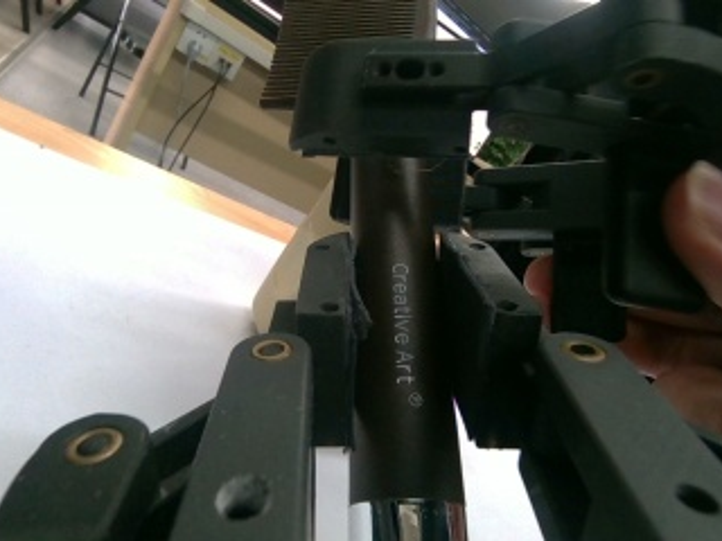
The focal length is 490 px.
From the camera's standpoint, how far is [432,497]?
0.245 feet

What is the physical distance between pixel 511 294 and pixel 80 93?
2738 mm

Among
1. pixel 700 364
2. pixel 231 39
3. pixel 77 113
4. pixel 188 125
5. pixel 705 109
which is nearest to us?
pixel 705 109

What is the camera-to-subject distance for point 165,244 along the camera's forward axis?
304 mm

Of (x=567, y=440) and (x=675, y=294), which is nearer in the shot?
(x=567, y=440)

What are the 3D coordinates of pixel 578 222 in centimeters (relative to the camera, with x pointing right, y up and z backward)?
(6.0, 1.3, -13.6)

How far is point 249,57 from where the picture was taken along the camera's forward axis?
4.595 feet

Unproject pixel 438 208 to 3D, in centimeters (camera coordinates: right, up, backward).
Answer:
(2.2, 1.8, -14.2)

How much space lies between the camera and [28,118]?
0.367 m

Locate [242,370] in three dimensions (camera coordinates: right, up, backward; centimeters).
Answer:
(-1.6, -1.4, -6.6)

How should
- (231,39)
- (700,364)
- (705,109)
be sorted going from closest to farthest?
(705,109) → (700,364) → (231,39)

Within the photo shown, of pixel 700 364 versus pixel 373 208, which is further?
pixel 700 364

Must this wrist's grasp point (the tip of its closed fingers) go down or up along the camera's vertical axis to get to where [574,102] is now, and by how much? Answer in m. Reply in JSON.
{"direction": "up", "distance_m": 0.034}

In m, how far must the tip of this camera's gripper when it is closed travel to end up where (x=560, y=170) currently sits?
0.067

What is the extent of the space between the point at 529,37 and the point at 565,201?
5.8cm

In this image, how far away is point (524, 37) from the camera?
0.315 feet

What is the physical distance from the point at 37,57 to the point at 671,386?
2.971 m

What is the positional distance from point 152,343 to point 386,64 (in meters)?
0.185

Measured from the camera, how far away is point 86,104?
2227 millimetres

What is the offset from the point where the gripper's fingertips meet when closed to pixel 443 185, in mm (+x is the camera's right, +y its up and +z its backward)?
(18, 27, -31)

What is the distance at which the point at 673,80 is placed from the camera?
0.081 metres

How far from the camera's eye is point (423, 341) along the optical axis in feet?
0.288

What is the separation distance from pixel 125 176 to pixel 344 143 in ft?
1.141

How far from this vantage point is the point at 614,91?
0.288 feet

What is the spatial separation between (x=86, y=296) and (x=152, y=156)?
4.565ft

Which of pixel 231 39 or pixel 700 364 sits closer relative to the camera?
pixel 700 364

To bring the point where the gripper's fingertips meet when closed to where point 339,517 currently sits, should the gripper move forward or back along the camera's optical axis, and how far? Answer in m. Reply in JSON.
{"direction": "forward", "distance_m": 0.098}
